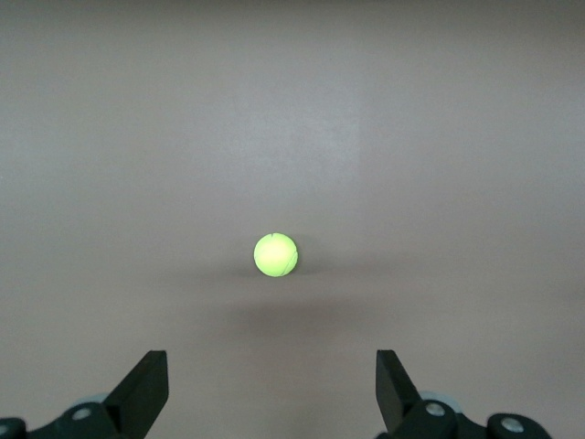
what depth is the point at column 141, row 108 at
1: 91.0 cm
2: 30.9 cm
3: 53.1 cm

3

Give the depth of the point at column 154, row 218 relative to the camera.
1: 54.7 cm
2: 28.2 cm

1

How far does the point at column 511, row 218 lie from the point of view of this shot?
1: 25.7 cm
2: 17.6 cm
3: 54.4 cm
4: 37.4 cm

3

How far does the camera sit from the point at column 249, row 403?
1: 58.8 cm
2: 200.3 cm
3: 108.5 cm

1

